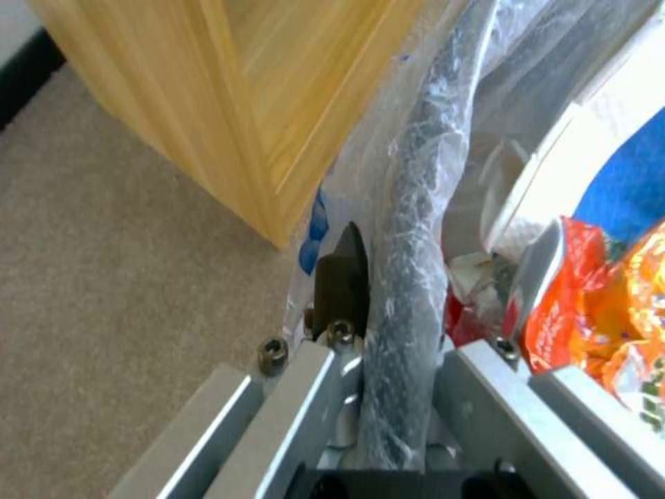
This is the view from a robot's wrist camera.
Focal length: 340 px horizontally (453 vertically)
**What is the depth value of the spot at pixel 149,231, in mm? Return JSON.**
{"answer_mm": 488}

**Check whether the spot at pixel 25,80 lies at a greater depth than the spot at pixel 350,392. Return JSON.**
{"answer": true}

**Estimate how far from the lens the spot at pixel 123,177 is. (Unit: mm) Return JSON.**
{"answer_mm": 519}

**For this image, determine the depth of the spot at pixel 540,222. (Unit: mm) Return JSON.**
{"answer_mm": 137}

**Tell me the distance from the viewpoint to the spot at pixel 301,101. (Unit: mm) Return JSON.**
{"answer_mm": 438}

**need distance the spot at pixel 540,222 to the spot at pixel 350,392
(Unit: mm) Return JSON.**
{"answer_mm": 97}

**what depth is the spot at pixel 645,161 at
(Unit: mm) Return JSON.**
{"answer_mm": 134}

